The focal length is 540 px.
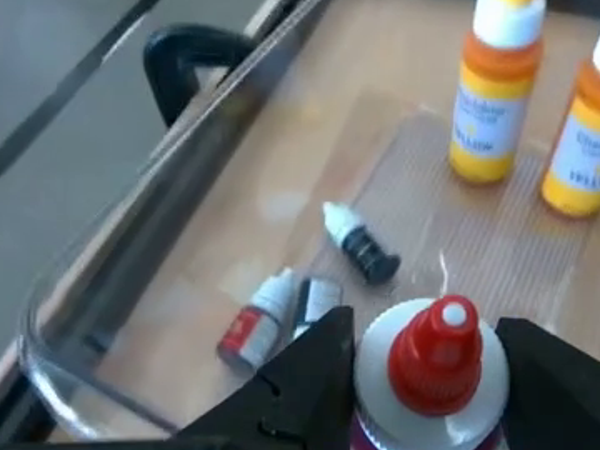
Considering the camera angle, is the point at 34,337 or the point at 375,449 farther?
the point at 34,337

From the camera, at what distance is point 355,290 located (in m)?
0.24

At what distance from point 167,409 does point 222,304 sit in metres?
0.05

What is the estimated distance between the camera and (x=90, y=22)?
1.91m

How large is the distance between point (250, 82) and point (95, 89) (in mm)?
1512

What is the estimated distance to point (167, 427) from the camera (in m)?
0.21

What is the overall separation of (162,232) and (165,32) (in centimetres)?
12.5

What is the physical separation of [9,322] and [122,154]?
0.50m

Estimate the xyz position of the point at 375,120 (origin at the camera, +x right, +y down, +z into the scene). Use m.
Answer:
(0.043, -0.058, 0.301)

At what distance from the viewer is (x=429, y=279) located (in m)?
0.23

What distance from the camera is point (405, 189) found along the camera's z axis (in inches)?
10.57

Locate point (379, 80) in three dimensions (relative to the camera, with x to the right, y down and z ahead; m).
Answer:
(0.048, -0.086, 0.322)

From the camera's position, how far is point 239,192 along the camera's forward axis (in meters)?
0.28

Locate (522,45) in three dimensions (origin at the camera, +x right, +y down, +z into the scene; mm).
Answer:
(90, -73, 209)

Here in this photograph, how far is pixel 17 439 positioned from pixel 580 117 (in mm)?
256

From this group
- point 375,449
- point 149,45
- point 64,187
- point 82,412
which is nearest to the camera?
point 375,449

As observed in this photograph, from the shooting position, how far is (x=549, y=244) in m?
0.24

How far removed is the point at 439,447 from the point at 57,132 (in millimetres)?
1687

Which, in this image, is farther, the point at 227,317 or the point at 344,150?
the point at 344,150

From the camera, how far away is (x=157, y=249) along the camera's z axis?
0.27 metres

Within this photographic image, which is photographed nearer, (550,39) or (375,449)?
(375,449)

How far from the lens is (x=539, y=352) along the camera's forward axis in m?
0.08

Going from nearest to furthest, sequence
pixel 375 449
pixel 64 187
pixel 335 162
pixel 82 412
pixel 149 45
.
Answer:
pixel 375 449 < pixel 82 412 < pixel 335 162 < pixel 149 45 < pixel 64 187
